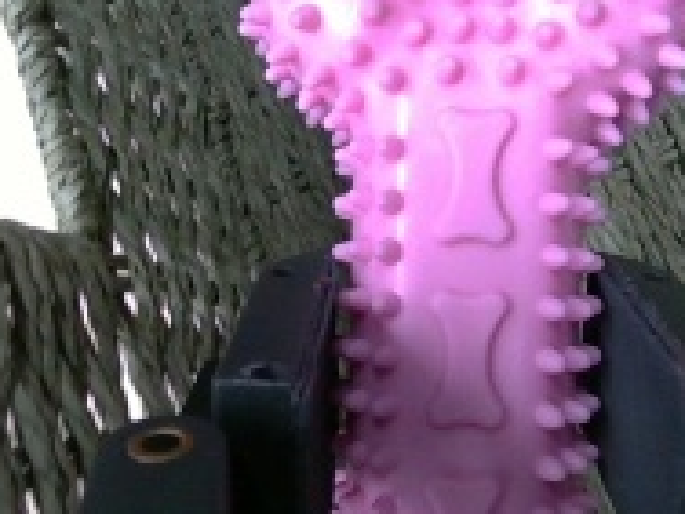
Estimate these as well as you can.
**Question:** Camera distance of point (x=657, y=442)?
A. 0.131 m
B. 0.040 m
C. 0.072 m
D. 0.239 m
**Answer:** C

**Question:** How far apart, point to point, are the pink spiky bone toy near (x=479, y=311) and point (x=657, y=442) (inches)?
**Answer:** 0.8 in

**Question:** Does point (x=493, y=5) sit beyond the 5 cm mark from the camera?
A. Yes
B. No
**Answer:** A

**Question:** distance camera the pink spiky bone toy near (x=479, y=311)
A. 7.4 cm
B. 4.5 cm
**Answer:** A

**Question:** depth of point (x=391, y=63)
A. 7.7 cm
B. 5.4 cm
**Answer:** A

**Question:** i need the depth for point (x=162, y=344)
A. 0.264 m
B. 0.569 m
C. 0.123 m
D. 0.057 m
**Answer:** C

